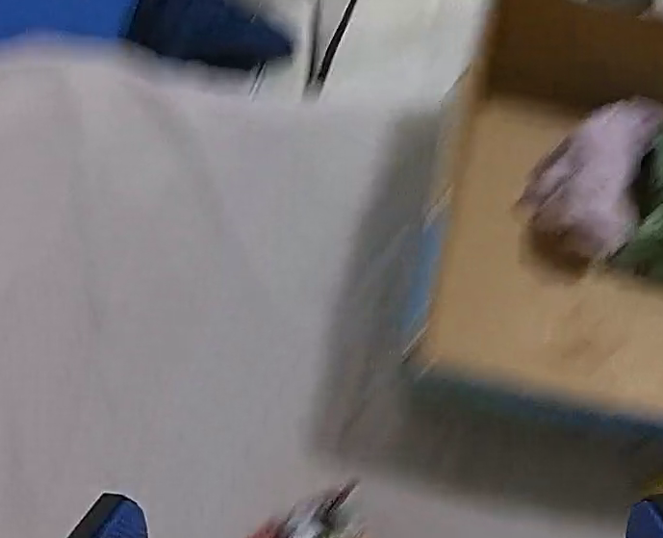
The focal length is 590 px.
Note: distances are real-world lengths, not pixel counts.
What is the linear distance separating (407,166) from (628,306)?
0.532 ft

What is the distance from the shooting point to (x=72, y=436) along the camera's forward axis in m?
0.31

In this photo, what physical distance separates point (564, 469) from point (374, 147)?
0.23 metres

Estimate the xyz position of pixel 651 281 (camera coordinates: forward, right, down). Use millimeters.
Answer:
(323, 194, 5)

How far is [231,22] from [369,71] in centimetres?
21.4

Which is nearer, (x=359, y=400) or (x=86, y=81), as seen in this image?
(x=359, y=400)

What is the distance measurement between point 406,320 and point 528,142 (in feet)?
0.49

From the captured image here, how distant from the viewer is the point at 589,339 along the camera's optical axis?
0.31 m

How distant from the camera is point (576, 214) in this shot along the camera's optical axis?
31.6 cm

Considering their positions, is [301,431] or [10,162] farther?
[10,162]

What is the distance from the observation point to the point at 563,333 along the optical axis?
0.31 metres

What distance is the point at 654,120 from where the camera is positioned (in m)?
0.33

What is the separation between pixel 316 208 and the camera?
1.180ft

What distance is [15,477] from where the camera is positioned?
29.6 cm

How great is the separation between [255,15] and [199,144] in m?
0.52

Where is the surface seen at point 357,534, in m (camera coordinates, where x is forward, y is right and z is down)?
(0.258, 0.011, 0.124)

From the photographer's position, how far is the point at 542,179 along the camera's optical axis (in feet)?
1.13

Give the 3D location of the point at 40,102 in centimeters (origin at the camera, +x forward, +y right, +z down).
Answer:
(41.4, -23.0, -13.4)

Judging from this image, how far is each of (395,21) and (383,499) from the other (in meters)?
0.78

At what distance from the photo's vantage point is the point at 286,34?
0.83 m

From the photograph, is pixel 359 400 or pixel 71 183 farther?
pixel 71 183
